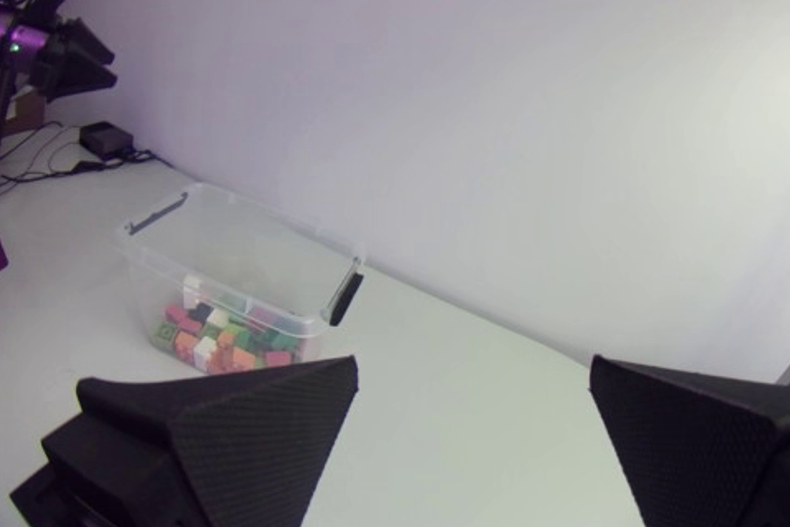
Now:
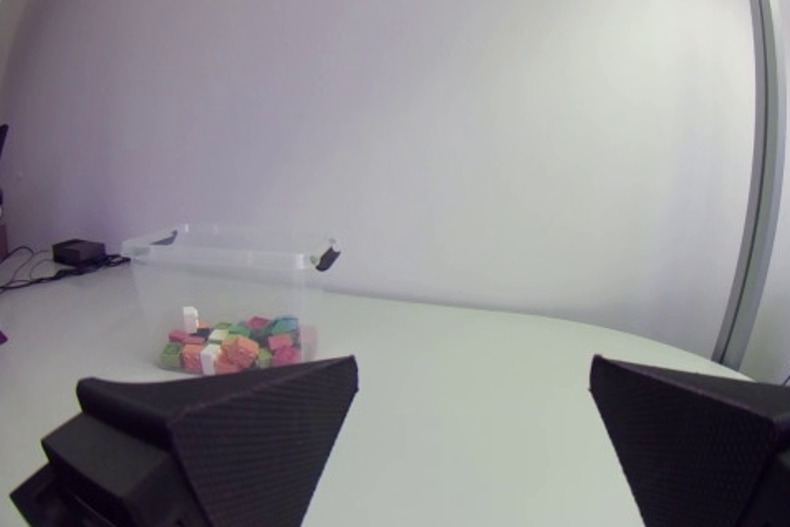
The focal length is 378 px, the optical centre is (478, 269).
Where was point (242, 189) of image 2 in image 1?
[285, 122]
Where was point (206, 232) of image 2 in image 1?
[221, 199]
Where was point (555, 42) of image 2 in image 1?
[690, 71]
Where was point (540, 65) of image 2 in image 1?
[664, 92]
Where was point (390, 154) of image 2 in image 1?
[458, 136]
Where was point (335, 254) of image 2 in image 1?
[358, 282]
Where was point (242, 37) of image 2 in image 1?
out of view
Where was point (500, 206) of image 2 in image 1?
[563, 234]
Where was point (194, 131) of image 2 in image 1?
[245, 41]
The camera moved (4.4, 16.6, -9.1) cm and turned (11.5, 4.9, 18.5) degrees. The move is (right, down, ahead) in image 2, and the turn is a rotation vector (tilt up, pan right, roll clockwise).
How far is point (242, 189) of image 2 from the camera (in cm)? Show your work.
Same point in image 1: (285, 122)
Lens distortion: too large to triangulate
Depth ≈ 75.2 cm
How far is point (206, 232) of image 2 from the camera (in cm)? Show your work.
Same point in image 1: (221, 199)
Lens distortion: too large to triangulate
Depth ≈ 48.3 cm
